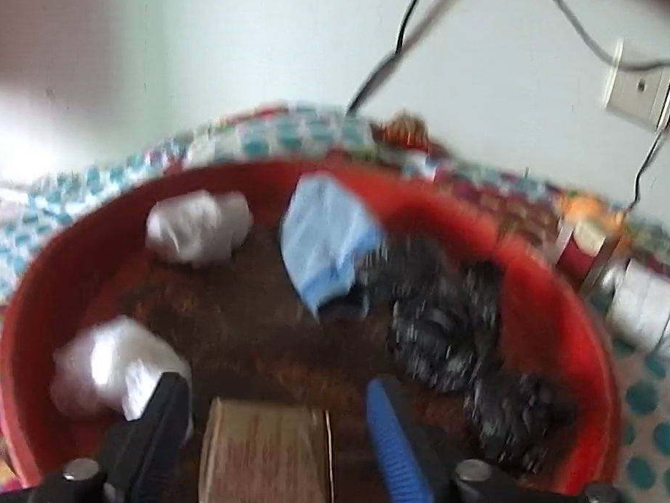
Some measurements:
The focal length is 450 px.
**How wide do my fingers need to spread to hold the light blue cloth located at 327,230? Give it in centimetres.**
About 6.4 cm

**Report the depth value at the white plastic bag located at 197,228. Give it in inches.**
About 11.0 in

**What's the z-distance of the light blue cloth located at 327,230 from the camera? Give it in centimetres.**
About 28.2 cm

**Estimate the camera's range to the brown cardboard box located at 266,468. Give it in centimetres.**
About 14.1 cm

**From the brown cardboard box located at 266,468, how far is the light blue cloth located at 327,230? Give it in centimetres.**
About 17.0 cm

